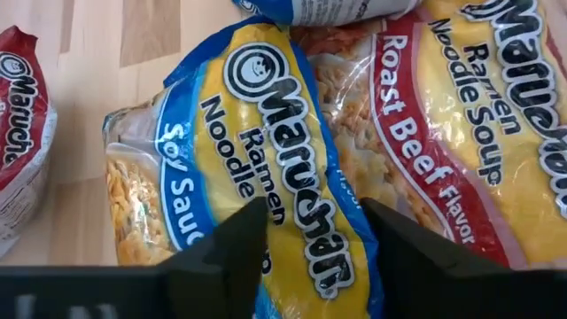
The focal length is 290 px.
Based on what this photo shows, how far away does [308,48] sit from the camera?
4.76 inches

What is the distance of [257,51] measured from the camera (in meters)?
0.103

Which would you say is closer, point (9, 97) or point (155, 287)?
point (155, 287)

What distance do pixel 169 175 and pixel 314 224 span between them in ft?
0.183

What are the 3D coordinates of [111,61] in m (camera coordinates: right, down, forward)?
(-0.122, -0.069, 0.196)

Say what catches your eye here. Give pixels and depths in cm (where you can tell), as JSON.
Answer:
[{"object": "blue Soy Sauce packet", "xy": [266, 151], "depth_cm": 9.5}, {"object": "dark red Roast Beef packet", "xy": [461, 115]}]

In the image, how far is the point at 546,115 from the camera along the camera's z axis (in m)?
0.095

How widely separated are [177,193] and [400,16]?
0.110 meters

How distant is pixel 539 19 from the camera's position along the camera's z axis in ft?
0.329

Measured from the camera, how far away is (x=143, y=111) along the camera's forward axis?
0.118m

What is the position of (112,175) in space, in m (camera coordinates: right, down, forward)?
(-0.072, 0.006, 0.116)

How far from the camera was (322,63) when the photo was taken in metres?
0.118

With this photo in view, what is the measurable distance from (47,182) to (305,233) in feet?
0.604

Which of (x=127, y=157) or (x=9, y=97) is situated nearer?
(x=127, y=157)

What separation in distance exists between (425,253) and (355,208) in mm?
28

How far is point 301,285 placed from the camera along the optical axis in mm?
88

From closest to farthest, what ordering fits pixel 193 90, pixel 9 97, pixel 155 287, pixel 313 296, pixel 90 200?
pixel 155 287
pixel 313 296
pixel 193 90
pixel 9 97
pixel 90 200

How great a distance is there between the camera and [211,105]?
0.336 ft
